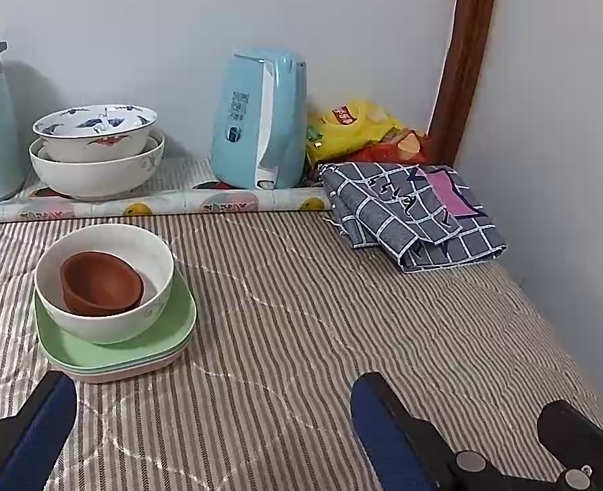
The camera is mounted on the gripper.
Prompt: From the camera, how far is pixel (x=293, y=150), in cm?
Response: 60.1 cm

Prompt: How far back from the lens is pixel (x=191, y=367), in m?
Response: 0.346 m

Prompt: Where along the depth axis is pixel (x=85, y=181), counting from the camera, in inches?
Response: 18.0 in

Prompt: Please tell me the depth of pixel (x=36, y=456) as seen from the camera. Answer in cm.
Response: 7.3 cm

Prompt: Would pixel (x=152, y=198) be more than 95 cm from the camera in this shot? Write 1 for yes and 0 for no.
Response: 0

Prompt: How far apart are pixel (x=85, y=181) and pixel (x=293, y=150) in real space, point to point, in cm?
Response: 29.6 cm

